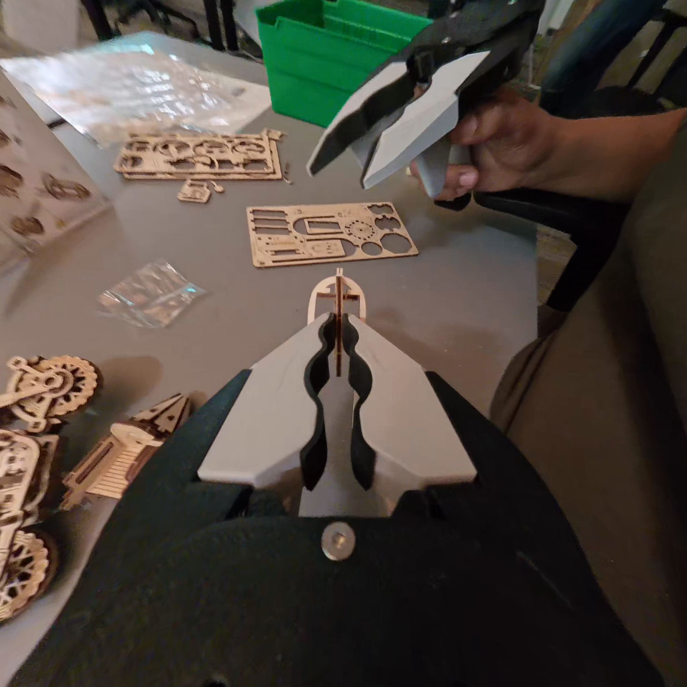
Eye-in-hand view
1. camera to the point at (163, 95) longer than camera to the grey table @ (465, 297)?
yes
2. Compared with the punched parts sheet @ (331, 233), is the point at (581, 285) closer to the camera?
no
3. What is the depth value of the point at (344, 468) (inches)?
roughly 7.2 inches
